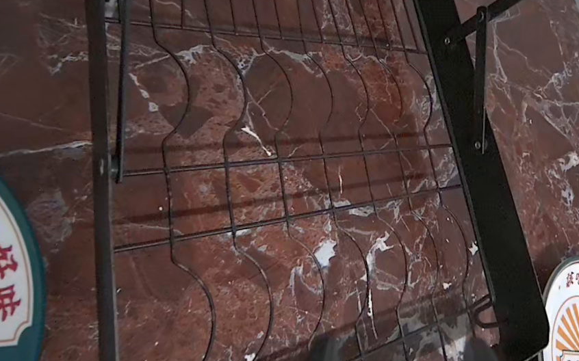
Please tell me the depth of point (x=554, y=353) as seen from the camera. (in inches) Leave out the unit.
16.5

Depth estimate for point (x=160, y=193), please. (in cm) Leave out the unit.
31.6

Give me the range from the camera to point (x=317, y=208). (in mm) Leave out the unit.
358

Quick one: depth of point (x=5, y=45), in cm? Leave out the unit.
30.1

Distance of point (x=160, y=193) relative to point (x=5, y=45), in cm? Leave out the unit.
11.4

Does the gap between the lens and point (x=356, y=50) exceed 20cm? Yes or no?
Yes.

